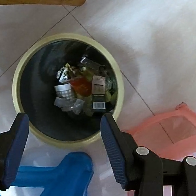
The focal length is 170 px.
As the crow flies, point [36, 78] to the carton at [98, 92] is 21 centimetres.
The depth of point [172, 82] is 64 centimetres.
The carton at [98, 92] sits 58 centimetres from the camera.
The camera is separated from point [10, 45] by 67 centimetres.
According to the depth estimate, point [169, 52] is 63 centimetres from the camera.
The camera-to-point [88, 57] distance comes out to 58 centimetres.
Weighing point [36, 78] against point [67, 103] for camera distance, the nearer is point [36, 78].
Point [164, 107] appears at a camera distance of 65 centimetres.
